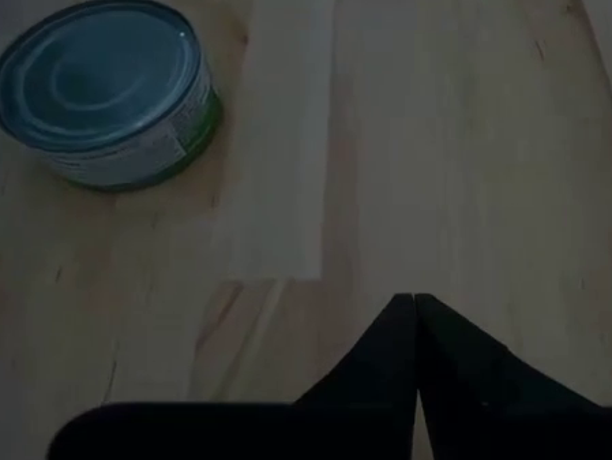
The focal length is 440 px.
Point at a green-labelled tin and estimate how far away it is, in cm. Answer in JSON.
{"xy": [105, 100], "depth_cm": 17.8}
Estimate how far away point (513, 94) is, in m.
0.215
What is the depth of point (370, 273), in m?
0.176
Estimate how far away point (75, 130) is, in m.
0.171
